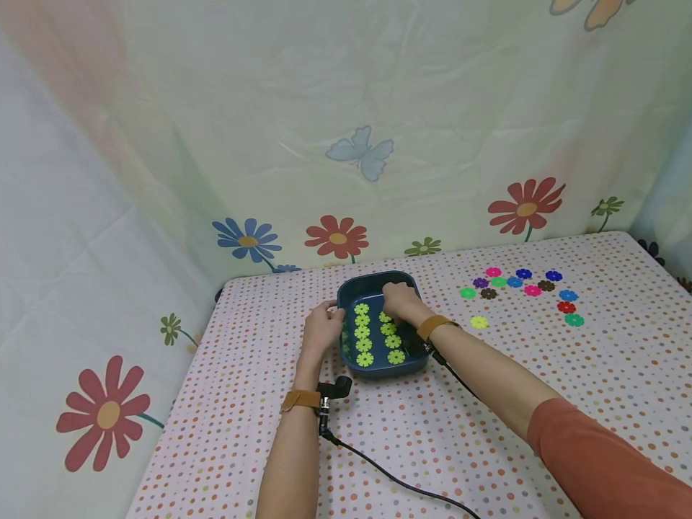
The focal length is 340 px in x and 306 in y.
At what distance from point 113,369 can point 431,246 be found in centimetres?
68.0

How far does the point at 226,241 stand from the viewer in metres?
0.844

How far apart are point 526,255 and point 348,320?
44.5 cm

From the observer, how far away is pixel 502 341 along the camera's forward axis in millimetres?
619

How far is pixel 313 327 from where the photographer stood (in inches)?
23.86

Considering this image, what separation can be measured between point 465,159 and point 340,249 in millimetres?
369

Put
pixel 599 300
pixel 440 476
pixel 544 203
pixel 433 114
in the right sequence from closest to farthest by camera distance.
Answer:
pixel 440 476, pixel 433 114, pixel 599 300, pixel 544 203

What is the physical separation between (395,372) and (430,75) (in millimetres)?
562

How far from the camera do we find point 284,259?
35.17 inches

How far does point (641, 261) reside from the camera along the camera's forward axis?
689 mm

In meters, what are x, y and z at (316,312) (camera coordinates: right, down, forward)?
(-0.054, 0.108, 0.635)

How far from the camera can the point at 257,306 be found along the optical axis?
852mm

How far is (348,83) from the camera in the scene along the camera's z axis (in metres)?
0.547

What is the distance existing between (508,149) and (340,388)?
567mm

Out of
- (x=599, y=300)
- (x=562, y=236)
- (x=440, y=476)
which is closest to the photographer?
(x=440, y=476)

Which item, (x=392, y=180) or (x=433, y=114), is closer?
(x=433, y=114)

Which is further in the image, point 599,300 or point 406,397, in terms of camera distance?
point 599,300

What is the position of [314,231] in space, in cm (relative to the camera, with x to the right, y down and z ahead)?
(-7.1, -7.2, 80.3)

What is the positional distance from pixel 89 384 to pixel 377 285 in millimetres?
526

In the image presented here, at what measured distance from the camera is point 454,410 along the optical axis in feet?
1.793

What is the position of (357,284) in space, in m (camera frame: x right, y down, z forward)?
(0.026, 0.063, 0.764)

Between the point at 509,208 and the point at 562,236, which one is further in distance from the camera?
the point at 562,236

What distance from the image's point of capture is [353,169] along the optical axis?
2.176 feet
